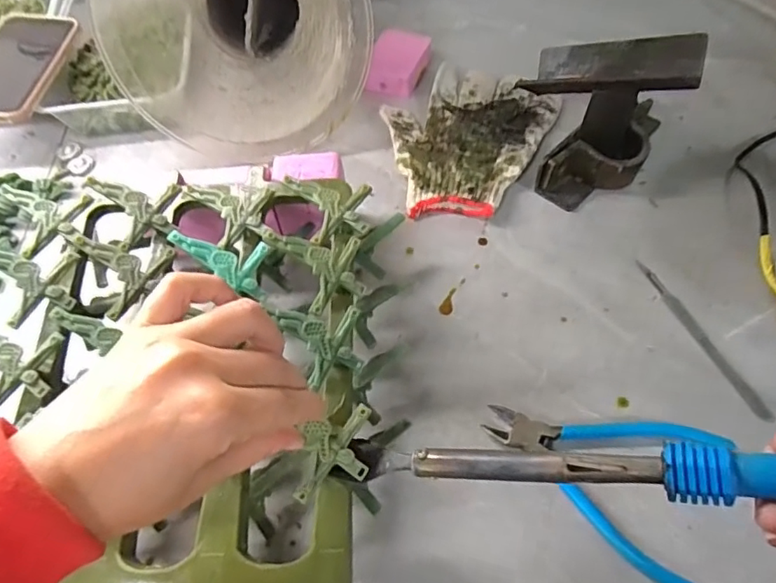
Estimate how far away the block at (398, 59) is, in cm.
57.2
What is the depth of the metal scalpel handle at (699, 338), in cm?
40.0
